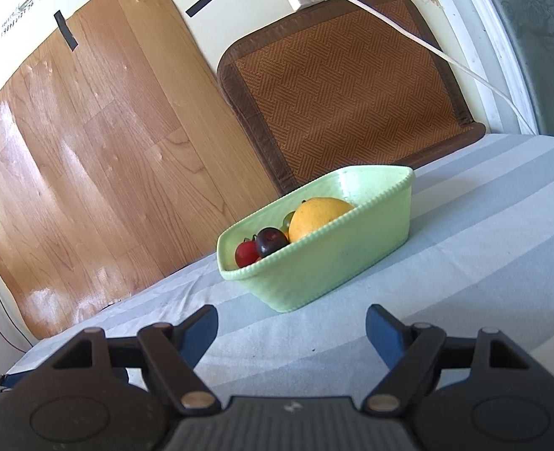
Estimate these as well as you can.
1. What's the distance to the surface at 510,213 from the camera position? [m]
~0.196 metres
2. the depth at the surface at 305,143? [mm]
~496 millimetres
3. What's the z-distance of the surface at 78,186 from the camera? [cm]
~53.6 centimetres
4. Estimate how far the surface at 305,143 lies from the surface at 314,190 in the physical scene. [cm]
~15.4 centimetres
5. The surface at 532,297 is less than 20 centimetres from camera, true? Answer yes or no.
yes
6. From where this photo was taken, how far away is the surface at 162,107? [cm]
~49.2 centimetres
